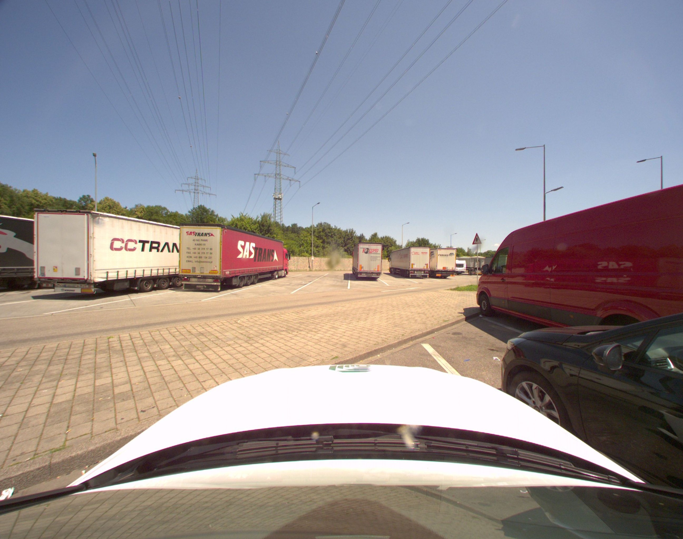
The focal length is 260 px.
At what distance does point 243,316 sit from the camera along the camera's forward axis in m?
7.96

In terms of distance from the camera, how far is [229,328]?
586 centimetres

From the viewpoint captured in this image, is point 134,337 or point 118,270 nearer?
point 134,337

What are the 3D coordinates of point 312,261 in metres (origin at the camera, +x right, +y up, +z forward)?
(-6.35, 1.29, 48.18)

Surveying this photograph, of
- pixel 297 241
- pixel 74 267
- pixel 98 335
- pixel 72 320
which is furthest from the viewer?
pixel 297 241

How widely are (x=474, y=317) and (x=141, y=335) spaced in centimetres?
854

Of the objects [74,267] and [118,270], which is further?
[118,270]

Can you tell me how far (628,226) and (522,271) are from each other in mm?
2547

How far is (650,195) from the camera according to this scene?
346 centimetres

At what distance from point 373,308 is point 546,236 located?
16.6 feet

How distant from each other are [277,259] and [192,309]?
1716 cm

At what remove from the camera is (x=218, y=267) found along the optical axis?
1473 cm

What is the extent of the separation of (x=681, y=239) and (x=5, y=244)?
2404 centimetres

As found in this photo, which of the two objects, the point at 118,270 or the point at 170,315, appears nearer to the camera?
the point at 170,315

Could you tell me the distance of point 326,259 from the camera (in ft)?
170

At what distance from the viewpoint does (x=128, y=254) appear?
43.6 ft

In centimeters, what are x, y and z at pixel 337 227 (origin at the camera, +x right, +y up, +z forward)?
(-215, 968, 6164)

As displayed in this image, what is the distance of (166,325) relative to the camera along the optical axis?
667 centimetres

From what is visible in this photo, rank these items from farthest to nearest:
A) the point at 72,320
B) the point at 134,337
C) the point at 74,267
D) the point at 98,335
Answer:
1. the point at 74,267
2. the point at 72,320
3. the point at 98,335
4. the point at 134,337

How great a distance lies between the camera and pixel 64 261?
11.5m

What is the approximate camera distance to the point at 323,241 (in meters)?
56.2

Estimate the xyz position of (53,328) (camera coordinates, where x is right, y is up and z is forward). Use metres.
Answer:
(-7.59, -1.55, 6.62)

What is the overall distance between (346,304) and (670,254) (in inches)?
301
